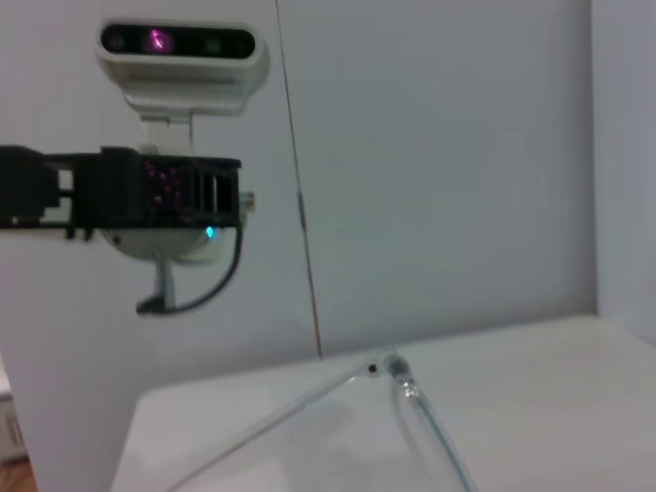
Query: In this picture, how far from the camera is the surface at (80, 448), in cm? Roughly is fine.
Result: 80 centimetres
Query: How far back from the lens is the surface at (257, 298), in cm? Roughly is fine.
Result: 79 centimetres
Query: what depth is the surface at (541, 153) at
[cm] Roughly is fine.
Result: 80 centimetres
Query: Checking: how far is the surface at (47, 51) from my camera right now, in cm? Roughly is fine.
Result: 68 centimetres
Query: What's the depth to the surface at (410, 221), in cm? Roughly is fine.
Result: 81 centimetres
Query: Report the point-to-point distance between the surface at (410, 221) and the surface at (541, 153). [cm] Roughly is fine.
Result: 19 centimetres
